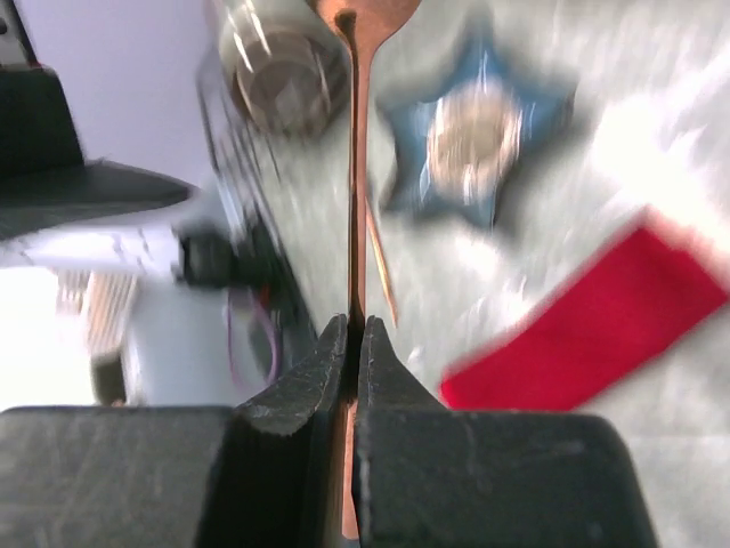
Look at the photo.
> the depth at pixel (265, 190)? A rough figure will do. Tell me briefly.
Roughly 712 mm from the viewpoint.
> In terms of distance to the camera, which is greater: pixel (65, 340) or pixel (161, 384)? Tell me briefly.
Pixel (65, 340) is farther.
> Has pixel (532, 377) got more than 200 mm of space between it and the camera?
yes
> Which sits in front relative to the camera, pixel (388, 243) or pixel (486, 321)? Tell me briefly.
Closer: pixel (486, 321)
> Determine the distance from pixel (265, 190) to pixel (486, 321). A rough figure will do. Tell me briefly.
That's roughly 435 mm.
> From this vantage point, how far off is pixel (503, 222)? A rough figure will do. Tell me briefly.
Maybe 432 mm.
